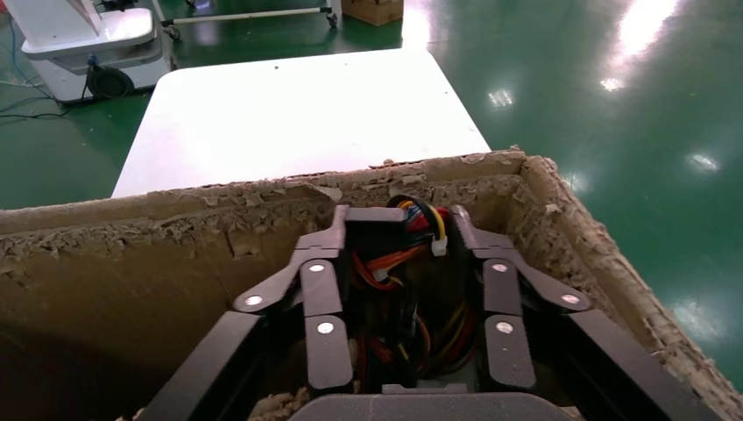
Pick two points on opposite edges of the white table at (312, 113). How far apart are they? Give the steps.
Actual size ≈ 56.9 cm
Edges: (136, 134), (458, 97)
Size in pixels = √((458 - 136)² + (134 - 97)²) = 324 px
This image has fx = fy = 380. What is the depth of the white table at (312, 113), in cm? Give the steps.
Depth = focal length · actual size / size in pixels = 380 · 56.9 / 324 = 66.7 cm
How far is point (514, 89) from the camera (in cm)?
204.3
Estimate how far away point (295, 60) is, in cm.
82.3
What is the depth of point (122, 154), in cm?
173.2
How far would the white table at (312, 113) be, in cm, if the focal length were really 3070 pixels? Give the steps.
Depth = focal length · actual size / size in pixels = 3070 · 56.9 / 324 = 539.1 cm
